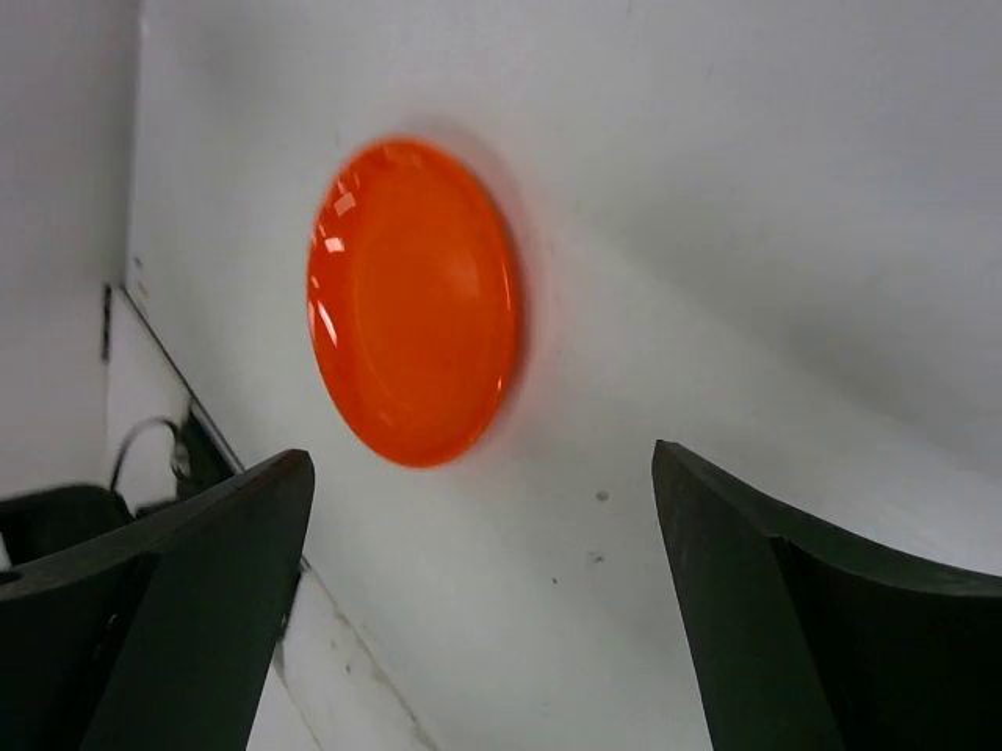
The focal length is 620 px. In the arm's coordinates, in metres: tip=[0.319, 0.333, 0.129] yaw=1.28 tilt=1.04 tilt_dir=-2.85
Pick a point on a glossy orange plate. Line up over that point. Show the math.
Glossy orange plate: pixel (412, 285)
Going straight down, the gripper lands at: (669, 421)
Error right in the image ≈ -0.129 m
Error up in the image ≈ 0.054 m
Image right, in the arm's axes = (cos(yaw), sin(yaw)) = (cos(1.28), sin(1.28)) = (0.287, 0.958)
Image up, in the arm's axes = (-sin(yaw), cos(yaw)) = (-0.958, 0.287)
Move = error right × image right + error up × image up = -0.129 × (0.287, 0.958) + 0.054 × (-0.958, 0.287) = (-0.089, -0.108) m
Goal = tip + move = (0.319, 0.333) + (-0.089, -0.108) = (0.230, 0.225) m
Distance to move = √((-0.089)² + (-0.108)²) = 0.140 m
Already lined up (within 0.02 m)? 0.140 ≥ 0.02, so no
